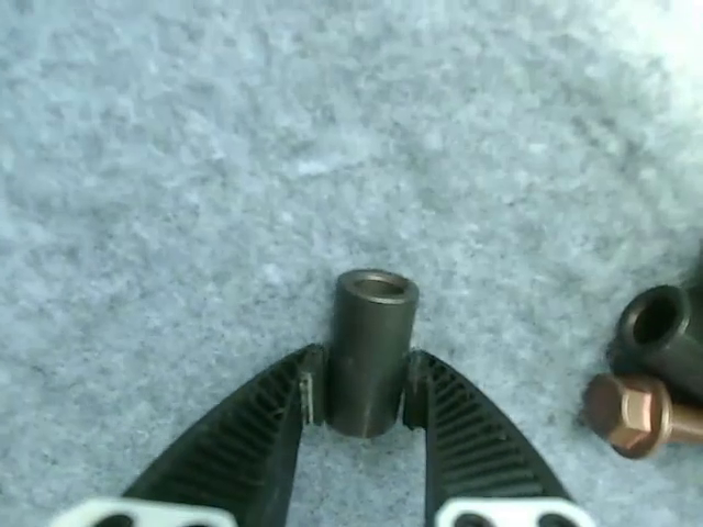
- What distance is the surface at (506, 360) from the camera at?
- 12.2 cm
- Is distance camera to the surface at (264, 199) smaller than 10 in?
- yes
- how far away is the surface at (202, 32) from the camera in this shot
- 9.9 cm
